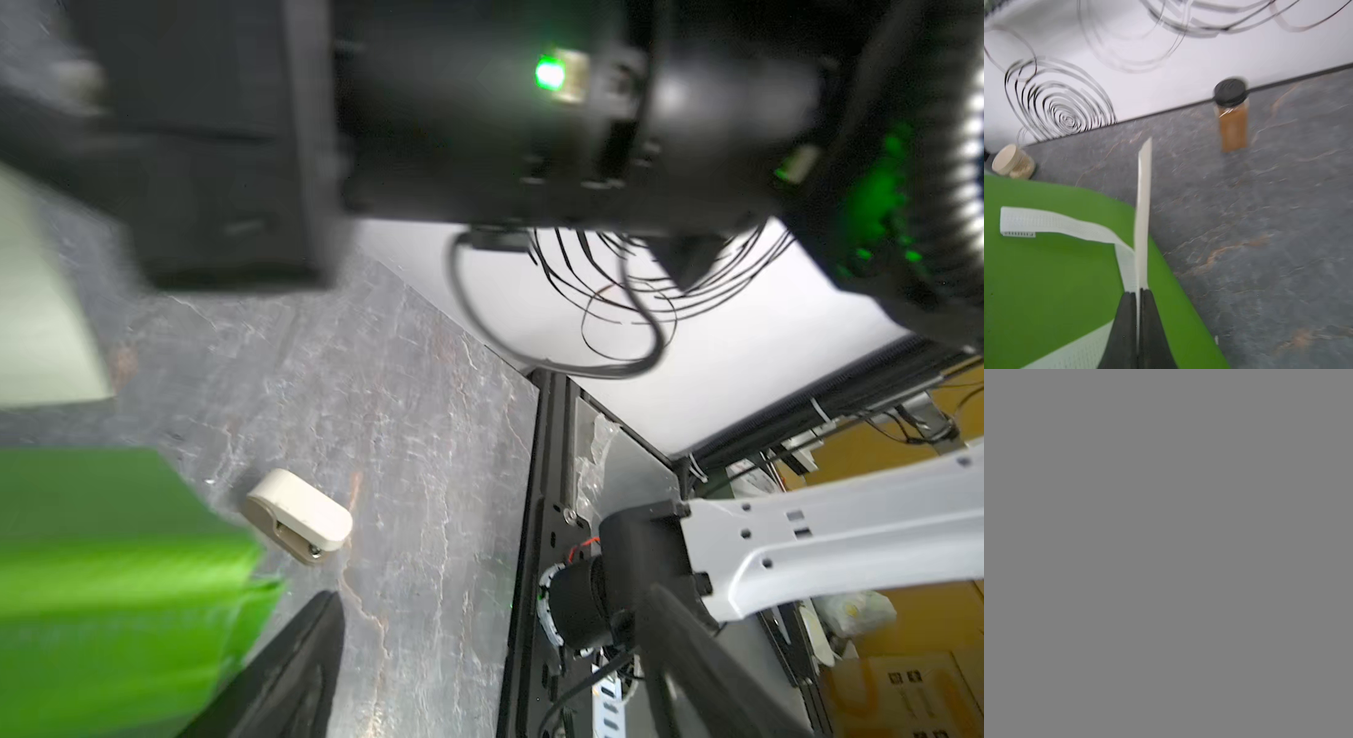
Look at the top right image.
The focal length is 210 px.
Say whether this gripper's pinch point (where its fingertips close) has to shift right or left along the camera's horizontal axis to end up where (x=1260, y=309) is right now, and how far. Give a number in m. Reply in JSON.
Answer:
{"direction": "right", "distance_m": 0.118}

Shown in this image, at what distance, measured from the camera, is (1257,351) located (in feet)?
0.798

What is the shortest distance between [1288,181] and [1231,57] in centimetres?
23.9

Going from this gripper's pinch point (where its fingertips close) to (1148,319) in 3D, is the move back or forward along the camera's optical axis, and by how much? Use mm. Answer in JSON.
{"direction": "back", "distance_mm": 20}

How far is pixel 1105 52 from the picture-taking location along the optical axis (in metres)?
0.409

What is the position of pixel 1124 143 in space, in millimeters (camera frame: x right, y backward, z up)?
(-103, -466, 88)

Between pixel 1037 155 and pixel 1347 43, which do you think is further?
pixel 1037 155

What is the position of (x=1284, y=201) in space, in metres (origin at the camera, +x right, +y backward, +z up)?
(0.155, -0.314, -0.021)

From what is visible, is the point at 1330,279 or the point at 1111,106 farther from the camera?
the point at 1111,106

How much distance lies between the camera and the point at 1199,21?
36.5cm

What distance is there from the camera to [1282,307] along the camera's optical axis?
0.845 feet

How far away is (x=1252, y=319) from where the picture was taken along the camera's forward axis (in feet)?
0.847

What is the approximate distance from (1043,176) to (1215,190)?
0.432 m

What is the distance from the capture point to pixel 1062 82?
1.540 ft

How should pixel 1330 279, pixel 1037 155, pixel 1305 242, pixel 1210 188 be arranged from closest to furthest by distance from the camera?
pixel 1330 279 → pixel 1305 242 → pixel 1210 188 → pixel 1037 155

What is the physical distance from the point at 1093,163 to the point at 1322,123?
16.65 inches

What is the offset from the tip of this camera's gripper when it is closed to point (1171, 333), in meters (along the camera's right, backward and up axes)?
(0.016, -0.089, -0.070)

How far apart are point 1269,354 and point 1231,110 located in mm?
272

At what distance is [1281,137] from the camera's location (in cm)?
36.2

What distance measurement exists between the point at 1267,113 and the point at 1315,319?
0.289 metres

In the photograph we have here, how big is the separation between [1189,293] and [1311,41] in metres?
0.425

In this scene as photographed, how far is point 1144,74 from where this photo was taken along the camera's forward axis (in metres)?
0.444

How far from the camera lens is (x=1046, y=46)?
0.400m

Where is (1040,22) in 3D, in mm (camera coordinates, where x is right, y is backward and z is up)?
(-248, -364, 295)

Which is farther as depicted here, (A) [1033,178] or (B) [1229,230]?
(A) [1033,178]

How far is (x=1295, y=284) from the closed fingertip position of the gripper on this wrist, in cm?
23.9

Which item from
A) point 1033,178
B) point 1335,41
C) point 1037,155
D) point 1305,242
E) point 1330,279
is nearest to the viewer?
point 1330,279
